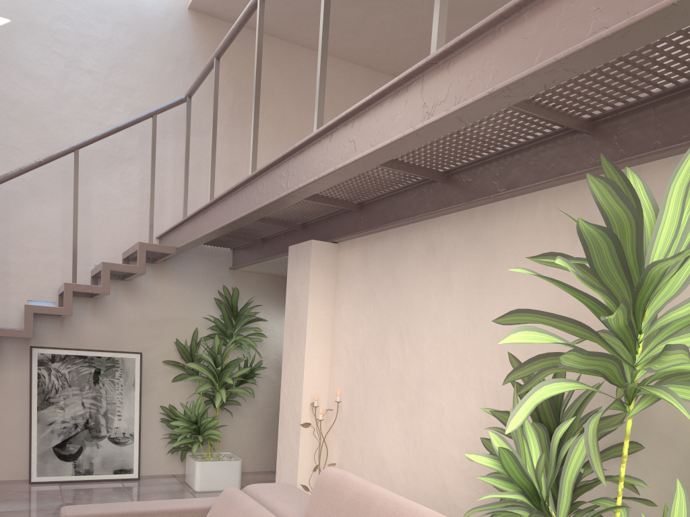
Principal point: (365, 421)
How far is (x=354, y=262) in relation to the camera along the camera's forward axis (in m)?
3.78

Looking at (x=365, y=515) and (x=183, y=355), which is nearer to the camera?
(x=365, y=515)

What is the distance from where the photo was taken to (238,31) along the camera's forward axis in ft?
11.9

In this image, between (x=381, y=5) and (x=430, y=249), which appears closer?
(x=430, y=249)

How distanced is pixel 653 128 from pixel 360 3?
425 cm

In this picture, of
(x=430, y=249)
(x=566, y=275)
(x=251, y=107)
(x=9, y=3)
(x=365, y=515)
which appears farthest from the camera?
(x=251, y=107)

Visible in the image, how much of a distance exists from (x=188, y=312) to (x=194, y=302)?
11cm

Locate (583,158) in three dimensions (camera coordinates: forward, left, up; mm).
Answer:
(2212, -790, 953)

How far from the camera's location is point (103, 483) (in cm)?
543

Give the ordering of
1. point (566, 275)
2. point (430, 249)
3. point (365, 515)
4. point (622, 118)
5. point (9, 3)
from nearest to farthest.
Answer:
point (365, 515) → point (622, 118) → point (566, 275) → point (430, 249) → point (9, 3)

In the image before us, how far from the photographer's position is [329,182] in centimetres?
253

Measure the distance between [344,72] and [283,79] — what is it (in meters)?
0.70

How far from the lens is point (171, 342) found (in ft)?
19.0

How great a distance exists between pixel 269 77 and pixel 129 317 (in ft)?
8.84

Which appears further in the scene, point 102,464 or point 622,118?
point 102,464

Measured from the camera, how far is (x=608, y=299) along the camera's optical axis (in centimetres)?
131

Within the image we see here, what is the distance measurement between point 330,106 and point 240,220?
3468 millimetres

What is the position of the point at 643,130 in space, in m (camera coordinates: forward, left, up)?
(2.00, -0.91, 0.95)

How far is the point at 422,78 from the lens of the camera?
1.89 m

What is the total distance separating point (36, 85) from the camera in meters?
5.01

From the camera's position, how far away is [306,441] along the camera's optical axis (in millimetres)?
4072

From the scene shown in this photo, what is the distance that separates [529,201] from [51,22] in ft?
15.5

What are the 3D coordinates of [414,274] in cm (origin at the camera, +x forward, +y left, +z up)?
(320, -25, 77)
